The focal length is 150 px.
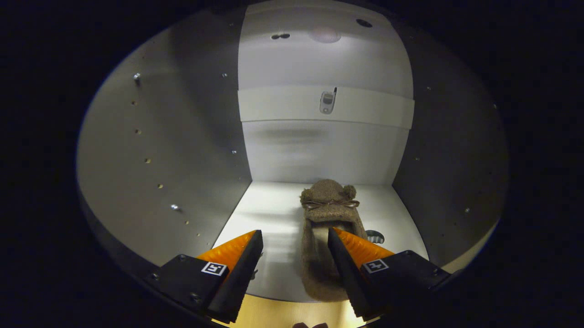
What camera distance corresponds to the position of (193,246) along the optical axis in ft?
0.433

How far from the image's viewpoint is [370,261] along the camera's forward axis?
0.216ft

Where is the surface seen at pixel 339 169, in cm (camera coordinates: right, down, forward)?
(9.6, 0.9, 31.6)

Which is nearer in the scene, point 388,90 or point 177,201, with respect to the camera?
point 177,201

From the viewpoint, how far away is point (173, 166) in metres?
0.121

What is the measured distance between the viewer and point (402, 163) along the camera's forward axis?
28.0cm

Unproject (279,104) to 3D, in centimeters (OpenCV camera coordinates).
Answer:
(-3.1, -13.4, 25.6)

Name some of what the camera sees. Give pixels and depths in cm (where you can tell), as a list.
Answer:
- cabinet floor (269, 214): 25.7 cm
- flip phone (327, 102): 24.5 cm
- cross rail (283, 105): 25.7 cm
- fuzzy brown slipper (330, 207)
- pale back panel (319, 150): 29.8 cm

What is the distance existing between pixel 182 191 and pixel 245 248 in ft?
0.377

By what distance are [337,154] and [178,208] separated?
29.9 centimetres

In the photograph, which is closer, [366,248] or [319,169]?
[366,248]

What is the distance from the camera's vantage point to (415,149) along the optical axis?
0.753ft

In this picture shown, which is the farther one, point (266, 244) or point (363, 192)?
point (363, 192)

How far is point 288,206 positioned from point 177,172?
0.210 metres

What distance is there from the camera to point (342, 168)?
31.4 centimetres

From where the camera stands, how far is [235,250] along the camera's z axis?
0.083m

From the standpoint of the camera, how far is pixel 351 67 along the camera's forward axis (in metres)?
0.201

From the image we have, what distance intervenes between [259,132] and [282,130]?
49mm
